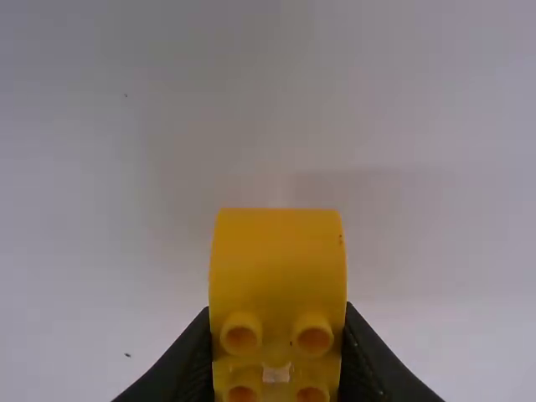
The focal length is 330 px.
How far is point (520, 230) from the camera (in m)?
0.145
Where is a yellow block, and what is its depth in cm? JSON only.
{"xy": [278, 284], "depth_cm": 7.4}
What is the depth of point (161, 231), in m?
0.116
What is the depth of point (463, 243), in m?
0.142
